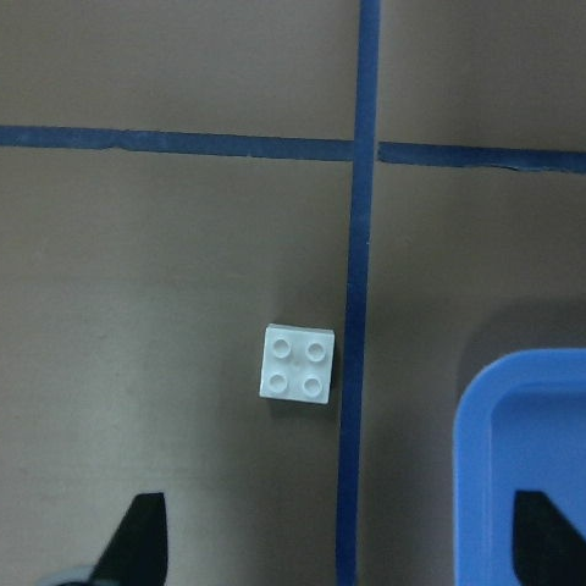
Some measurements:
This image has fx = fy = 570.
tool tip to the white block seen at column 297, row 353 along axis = 11 cm
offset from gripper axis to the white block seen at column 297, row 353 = 1 cm left / 2 cm up
